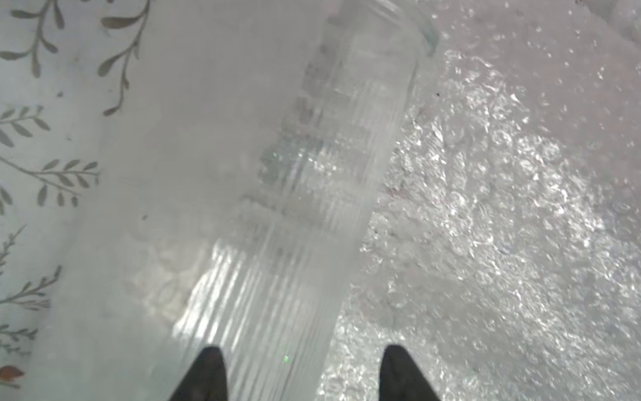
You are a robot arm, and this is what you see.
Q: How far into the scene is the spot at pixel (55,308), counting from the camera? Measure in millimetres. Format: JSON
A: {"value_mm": 160}
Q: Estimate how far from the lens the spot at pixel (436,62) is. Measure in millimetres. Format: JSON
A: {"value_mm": 182}
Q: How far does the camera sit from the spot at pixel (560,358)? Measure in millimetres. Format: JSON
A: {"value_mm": 281}
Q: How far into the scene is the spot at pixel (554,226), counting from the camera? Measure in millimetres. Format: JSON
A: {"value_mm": 243}
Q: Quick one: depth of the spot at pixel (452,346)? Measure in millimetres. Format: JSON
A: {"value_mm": 245}
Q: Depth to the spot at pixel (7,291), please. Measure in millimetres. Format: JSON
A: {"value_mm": 154}
